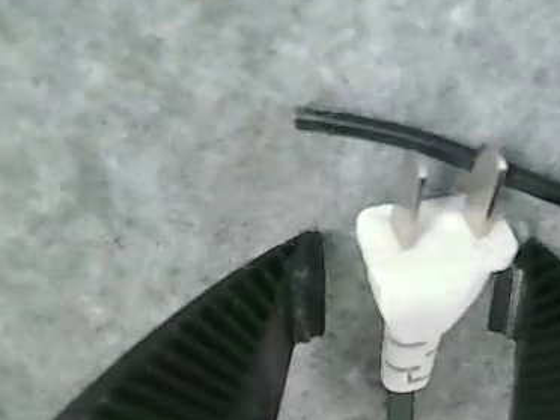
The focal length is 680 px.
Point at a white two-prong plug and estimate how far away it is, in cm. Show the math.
Position in the image: (431, 250)
Edges: (369, 280), (512, 258)
Span in the image = √((512 - 369)² + (280 - 258)²) = 145 px
Real span ≈ 2.5 cm
Distance = focal length × real span / span in the image = 680 × 2.5 / 145 = 11.7 cm
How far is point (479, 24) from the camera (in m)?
0.099
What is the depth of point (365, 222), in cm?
11.7
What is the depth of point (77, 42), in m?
0.106
